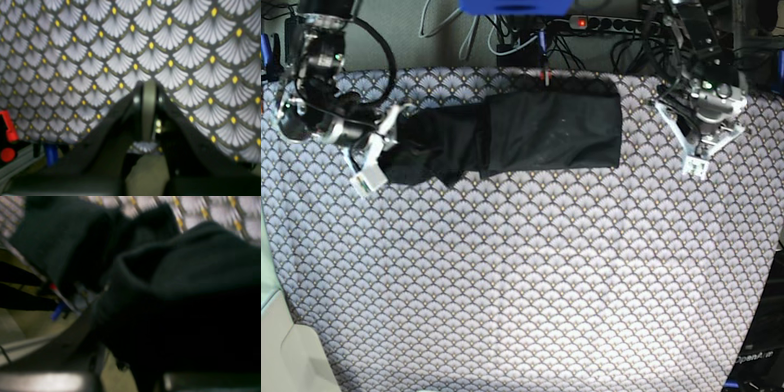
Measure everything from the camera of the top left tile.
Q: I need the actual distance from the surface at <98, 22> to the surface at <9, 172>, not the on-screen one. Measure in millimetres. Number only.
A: 582
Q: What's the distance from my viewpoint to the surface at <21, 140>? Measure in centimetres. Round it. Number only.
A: 28
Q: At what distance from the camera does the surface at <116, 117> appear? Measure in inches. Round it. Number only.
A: 3
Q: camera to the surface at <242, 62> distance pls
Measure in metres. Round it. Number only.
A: 0.12
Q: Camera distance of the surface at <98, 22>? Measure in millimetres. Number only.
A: 172
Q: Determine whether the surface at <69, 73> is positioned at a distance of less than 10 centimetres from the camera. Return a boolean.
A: false
